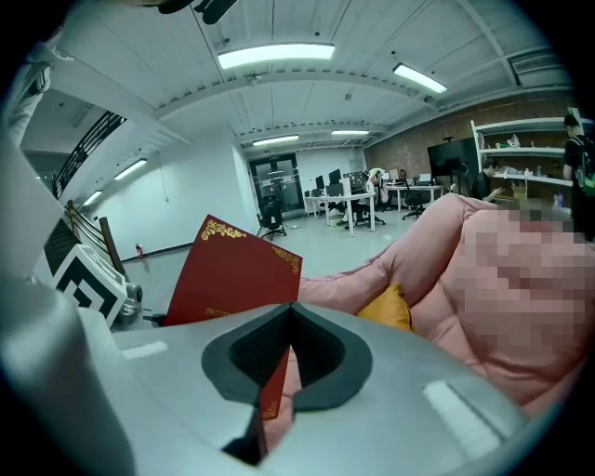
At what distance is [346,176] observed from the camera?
2304mm

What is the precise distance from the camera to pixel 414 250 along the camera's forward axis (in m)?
0.316

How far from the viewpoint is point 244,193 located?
3243 millimetres

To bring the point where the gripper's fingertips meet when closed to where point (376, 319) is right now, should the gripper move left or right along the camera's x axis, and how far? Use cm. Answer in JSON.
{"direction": "right", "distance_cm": 20.0}

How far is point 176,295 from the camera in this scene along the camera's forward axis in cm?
12.2

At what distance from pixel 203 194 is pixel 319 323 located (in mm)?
3553

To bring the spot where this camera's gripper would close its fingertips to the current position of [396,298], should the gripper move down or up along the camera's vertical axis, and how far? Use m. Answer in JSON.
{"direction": "down", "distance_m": 0.102}

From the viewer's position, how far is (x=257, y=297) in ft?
0.557

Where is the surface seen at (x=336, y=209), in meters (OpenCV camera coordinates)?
(1.059, -0.652, 3.497)

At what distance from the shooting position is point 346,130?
3.304 m

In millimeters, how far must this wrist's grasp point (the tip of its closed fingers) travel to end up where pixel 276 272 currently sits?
97

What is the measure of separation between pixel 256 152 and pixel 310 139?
1814mm

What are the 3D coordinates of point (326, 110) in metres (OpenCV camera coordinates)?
(0.752, -2.955, 2.624)

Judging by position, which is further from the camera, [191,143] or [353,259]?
[191,143]

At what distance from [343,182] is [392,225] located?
1451 mm

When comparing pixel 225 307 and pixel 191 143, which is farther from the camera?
pixel 191 143

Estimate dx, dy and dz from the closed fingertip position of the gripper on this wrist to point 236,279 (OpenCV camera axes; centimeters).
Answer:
(-6.7, 0.3, 5.8)

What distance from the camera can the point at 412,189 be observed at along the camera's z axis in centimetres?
279.6

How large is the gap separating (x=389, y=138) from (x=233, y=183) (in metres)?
5.131

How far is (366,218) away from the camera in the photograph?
3.040m

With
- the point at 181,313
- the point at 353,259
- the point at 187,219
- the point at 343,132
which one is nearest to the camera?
the point at 181,313

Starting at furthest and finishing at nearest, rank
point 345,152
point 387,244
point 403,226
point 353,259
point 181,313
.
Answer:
point 345,152 → point 403,226 → point 387,244 → point 353,259 → point 181,313

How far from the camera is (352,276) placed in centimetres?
44.2

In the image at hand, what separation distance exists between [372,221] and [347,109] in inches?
110.21

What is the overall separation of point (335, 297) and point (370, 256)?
1569 millimetres

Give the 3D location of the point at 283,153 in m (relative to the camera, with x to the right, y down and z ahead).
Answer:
(-0.421, -2.867, 4.537)
